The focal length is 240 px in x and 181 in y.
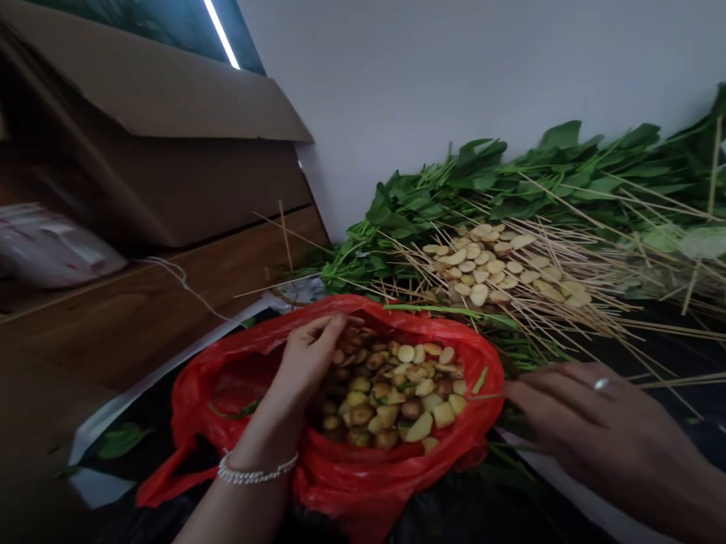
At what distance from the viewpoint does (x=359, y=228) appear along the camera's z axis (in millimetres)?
498

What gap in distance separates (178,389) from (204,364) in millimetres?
36

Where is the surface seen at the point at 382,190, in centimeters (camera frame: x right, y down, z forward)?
(3.7, -19.9, 43.9)

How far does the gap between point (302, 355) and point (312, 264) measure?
1.383 ft

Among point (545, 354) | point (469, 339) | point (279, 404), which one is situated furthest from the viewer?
point (545, 354)

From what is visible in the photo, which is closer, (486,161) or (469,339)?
(469,339)

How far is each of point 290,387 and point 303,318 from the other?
15.7cm

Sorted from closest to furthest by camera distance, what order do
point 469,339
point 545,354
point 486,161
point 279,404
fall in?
point 279,404 < point 469,339 < point 545,354 < point 486,161

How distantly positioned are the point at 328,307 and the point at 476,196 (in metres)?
0.378

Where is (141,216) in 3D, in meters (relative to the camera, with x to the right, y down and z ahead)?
(-0.329, -0.110, 0.423)

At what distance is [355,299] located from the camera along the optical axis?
0.400 metres

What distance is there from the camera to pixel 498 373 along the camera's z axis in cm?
23.4

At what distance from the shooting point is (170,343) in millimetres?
429

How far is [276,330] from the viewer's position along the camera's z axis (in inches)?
14.40

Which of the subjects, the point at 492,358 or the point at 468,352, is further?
the point at 468,352

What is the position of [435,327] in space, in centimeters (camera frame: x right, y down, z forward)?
(9.8, 9.9, 30.6)

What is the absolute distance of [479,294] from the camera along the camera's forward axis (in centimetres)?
34.0

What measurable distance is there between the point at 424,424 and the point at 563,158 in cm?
54.4

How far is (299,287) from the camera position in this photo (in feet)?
1.841

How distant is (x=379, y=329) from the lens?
409mm

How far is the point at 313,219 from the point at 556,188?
57.6cm

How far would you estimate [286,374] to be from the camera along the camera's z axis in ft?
0.810

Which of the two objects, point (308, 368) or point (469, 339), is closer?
point (308, 368)
